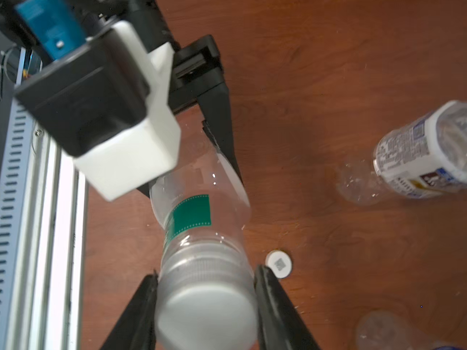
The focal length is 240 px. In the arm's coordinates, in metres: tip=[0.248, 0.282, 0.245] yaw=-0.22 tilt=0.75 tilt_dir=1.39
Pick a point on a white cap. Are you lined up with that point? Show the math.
White cap: pixel (206, 311)
Where the gripper would land if lowered straight down: (209, 286)
Error right in the picture ≈ -0.002 m
Error up in the picture ≈ -0.007 m
Picture right, in the arm's axes = (cos(yaw), sin(yaw)) = (cos(-0.22), sin(-0.22)) = (0.976, -0.218)
Picture up, in the arm's axes = (-sin(yaw), cos(yaw)) = (0.218, 0.976)
Move = error right · picture right + error up · picture up = -0.002 · (0.976, -0.218) + (-0.007) · (0.218, 0.976) = (-0.003, -0.006) m
Goal = tip + move = (0.248, 0.282) + (-0.003, -0.006) = (0.245, 0.276) m
Distance to move = √((-0.003)² + (-0.006)²) = 0.007 m
Lined up (within 0.02 m)? 0.007 < 0.02, so yes
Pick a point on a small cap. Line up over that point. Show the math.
Small cap: pixel (279, 262)
Where the gripper would land if lowered straight down: (209, 286)
Error right in the picture ≈ 0.082 m
Error up in the picture ≈ -0.022 m (measured parallel to the ground, though from here the point appears above the landing spot)
Picture right, in the arm's axes = (cos(yaw), sin(yaw)) = (cos(-0.22), sin(-0.22)) = (0.976, -0.218)
Picture up, in the arm's axes = (-sin(yaw), cos(yaw)) = (0.218, 0.976)
Move = error right · picture right + error up · picture up = 0.082 · (0.976, -0.218) + (-0.022) · (0.218, 0.976) = (0.075, -0.039) m
Goal = tip + move = (0.248, 0.282) + (0.075, -0.039) = (0.323, 0.243) m
Distance to move = √(0.075² + (-0.039)²) = 0.085 m
Lined up to begin with (within 0.02 m)? 0.085 ≥ 0.02, so no
